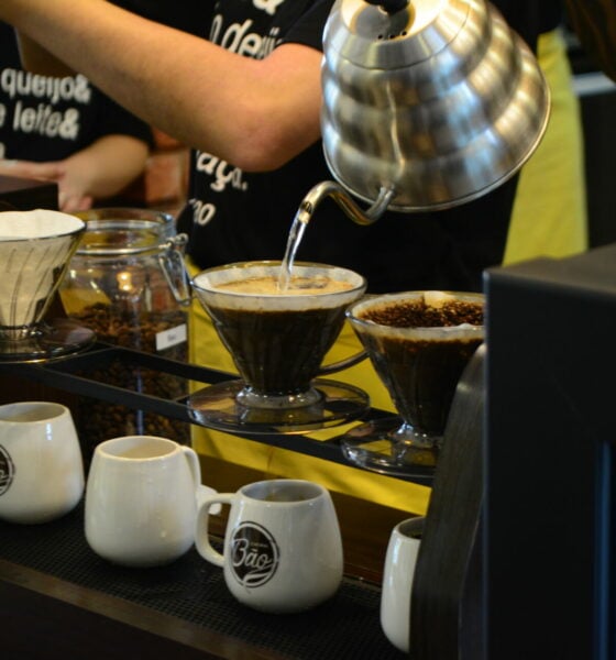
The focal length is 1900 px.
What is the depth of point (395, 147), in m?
1.284
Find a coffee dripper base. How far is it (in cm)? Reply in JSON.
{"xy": [276, 418], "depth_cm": 123.4}
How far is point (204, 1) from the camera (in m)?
2.131
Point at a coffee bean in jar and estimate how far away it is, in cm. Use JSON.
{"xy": [130, 315], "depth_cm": 164.5}
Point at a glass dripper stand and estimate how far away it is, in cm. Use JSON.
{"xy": [413, 373], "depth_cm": 117.8}
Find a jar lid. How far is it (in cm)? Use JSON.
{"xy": [124, 231], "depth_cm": 168.5}
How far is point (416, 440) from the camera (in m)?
1.203
